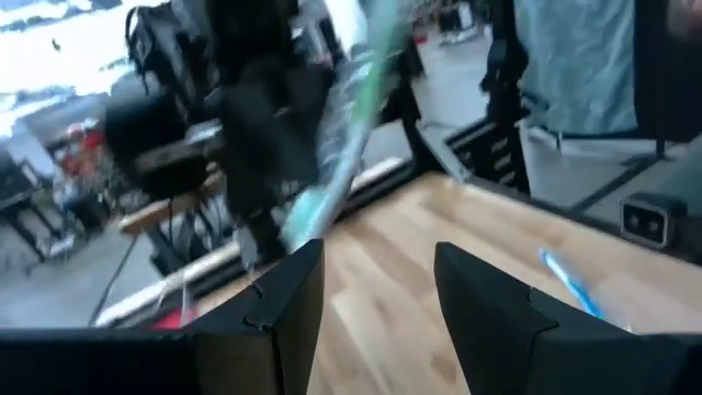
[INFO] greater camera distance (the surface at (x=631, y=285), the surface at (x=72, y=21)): The surface at (x=72, y=21)
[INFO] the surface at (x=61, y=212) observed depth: 4.45 meters
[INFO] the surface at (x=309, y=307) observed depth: 0.08 meters
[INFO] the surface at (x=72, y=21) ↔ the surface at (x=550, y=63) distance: 4.58 meters
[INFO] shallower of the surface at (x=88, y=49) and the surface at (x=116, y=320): The surface at (x=116, y=320)
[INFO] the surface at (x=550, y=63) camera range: 2.07 meters
